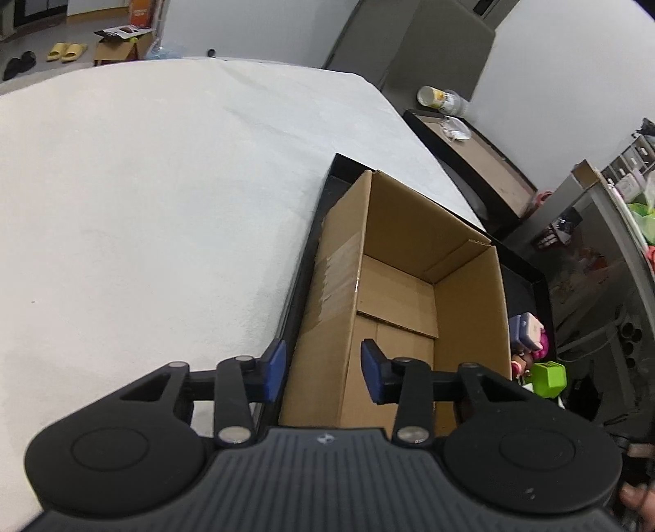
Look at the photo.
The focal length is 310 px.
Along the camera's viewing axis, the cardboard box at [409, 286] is 314 mm out.
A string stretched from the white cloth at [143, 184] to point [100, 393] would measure 200 mm.
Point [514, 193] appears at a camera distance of 683 mm.
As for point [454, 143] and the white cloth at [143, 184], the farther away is point [454, 143].
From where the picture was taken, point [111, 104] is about 289 mm away.
